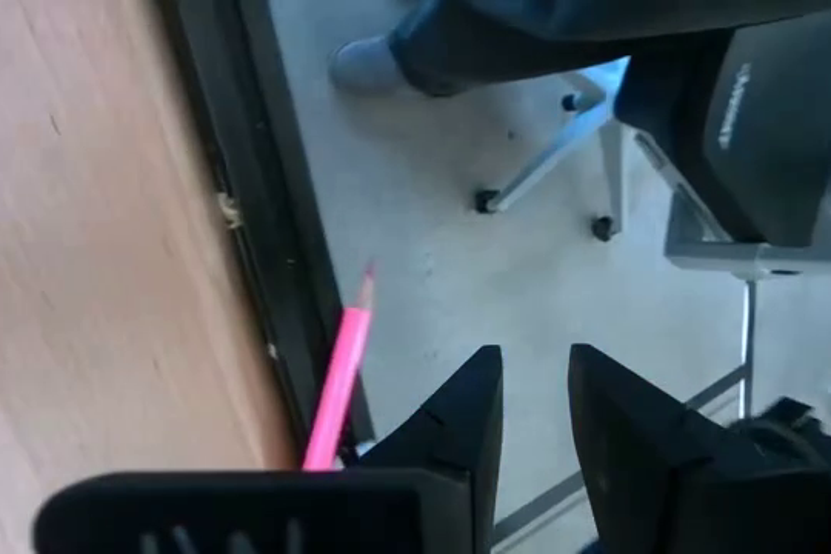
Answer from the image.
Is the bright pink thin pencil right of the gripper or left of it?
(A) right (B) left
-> B
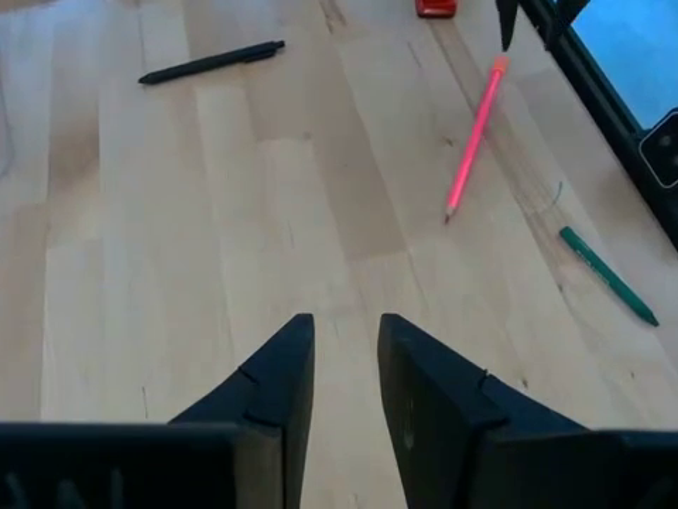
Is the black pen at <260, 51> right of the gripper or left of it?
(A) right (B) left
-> B
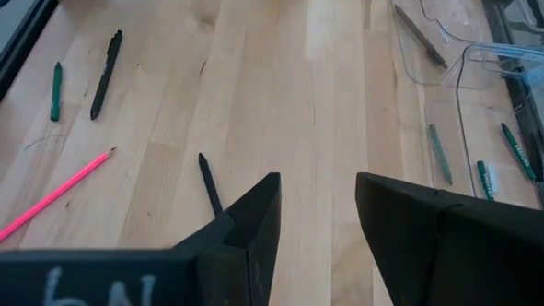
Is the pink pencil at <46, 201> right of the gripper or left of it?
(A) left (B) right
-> A
